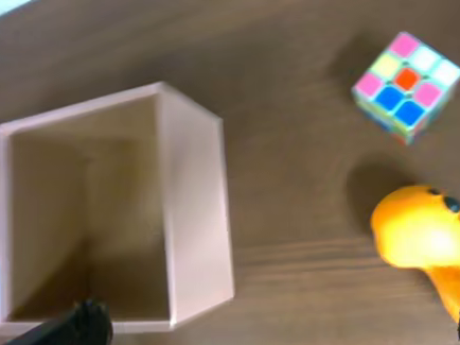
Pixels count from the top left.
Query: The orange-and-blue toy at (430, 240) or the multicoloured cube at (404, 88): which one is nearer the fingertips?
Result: Of the orange-and-blue toy at (430, 240) and the multicoloured cube at (404, 88), the one with less distance to the fingertips is the orange-and-blue toy.
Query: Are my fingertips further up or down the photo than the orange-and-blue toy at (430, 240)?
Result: In the photo, the fingertips appear further down.
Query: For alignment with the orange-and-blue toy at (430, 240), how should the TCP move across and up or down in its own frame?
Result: Aligning the claw with the orange-and-blue toy at (430, 240) in the gripper frame takes 106 mm to the right and 58 mm down.
